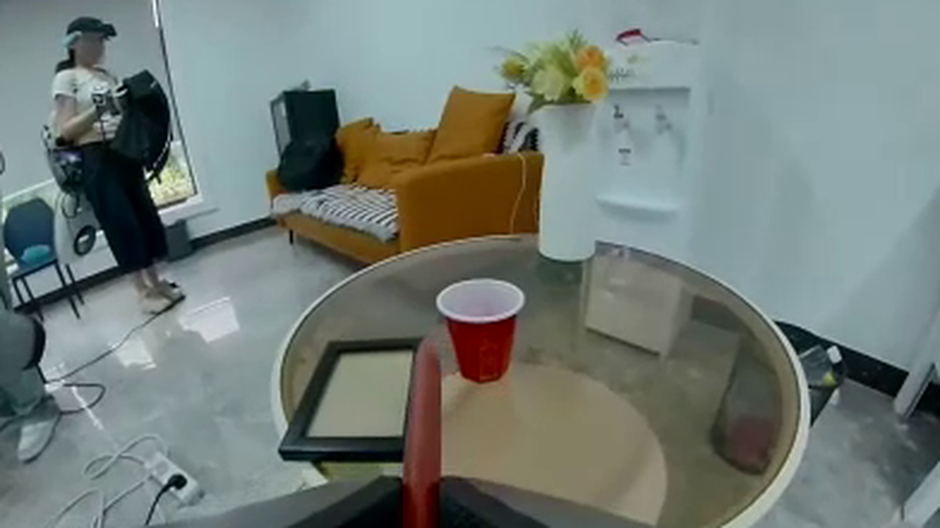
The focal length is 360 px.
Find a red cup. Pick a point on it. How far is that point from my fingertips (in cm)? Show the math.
Where the fingertips would meet: at (400, 469), depth ~ 10.7 cm
Red cup: at (483, 303), depth ~ 32.1 cm
Ahead = object depth - fingertip depth = 32.1 - 10.7 = 21.4 cm
Right of the fingertips ~ 6.1 cm
Down from the fingertips ~ -4.8 cm
Total distance = sqrt(ahead**2 + right**2 + down**2) = sqrt(21.4**2 + 6.1**2 + (-4.8)**2) = 22.8 cm
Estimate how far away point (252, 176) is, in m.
2.909
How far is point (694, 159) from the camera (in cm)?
70.9
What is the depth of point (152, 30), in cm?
215.9
